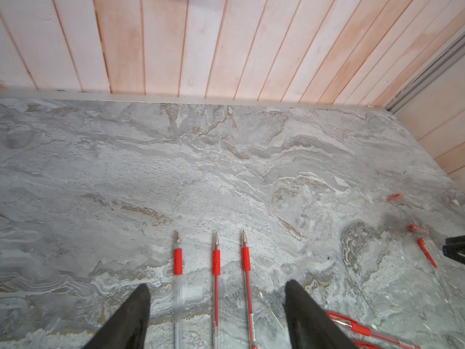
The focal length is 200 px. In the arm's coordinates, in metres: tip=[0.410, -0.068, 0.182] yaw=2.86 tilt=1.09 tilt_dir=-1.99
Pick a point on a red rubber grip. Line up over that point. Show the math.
Red rubber grip: pixel (179, 250)
Where the gripper would land: (183, 309)
Offset right in the image ≈ -0.011 m
Offset up in the image ≈ 0.060 m
Image right, in the arm's axes = (cos(yaw), sin(yaw)) = (cos(2.86), sin(2.86)) = (-0.961, 0.278)
Image up, in the arm's axes = (-sin(yaw), cos(yaw)) = (-0.278, -0.961)
Move = offset right * image right + offset up * image up = -0.011 * (-0.961, 0.278) + 0.060 * (-0.278, -0.961) = (-0.006, -0.061) m
Target = tip + move = (0.410, -0.068) + (-0.006, -0.061) = (0.404, -0.129) m
Length of the move = sqrt((-0.006)^2 + (-0.061)^2) = 0.061 m
Already lined up (within 0.02 m)? 0.061 >= 0.02, so no
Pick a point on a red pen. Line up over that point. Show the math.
Red pen: pixel (342, 320)
Where the gripper would land: (183, 309)
Offset right in the image ≈ 0.215 m
Offset up in the image ≈ -0.010 m
Image right, in the arm's axes = (cos(yaw), sin(yaw)) = (cos(2.86), sin(2.86)) = (-0.961, 0.278)
Image up, in the arm's axes = (-sin(yaw), cos(yaw)) = (-0.278, -0.961)
Move = offset right * image right + offset up * image up = 0.215 * (-0.961, 0.278) + (-0.010) * (-0.278, -0.961) = (-0.204, 0.069) m
Target = tip + move = (0.410, -0.068) + (-0.204, 0.069) = (0.206, 0.001) m
Length of the move = sqrt((-0.204)^2 + 0.069^2) = 0.215 m
Already lined up (within 0.02 m)? 0.215 >= 0.02, so no
